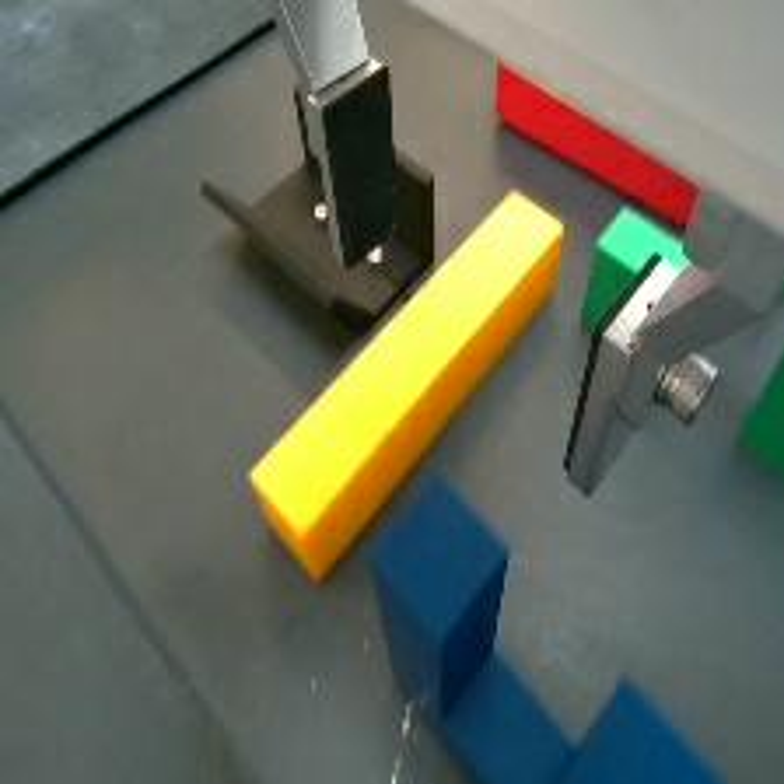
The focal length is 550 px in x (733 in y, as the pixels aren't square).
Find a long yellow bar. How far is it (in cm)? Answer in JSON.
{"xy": [323, 484], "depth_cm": 24.5}
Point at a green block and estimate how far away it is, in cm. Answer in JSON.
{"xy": [631, 239], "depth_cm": 29.7}
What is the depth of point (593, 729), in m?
0.140
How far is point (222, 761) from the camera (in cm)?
22.1
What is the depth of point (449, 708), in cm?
20.3
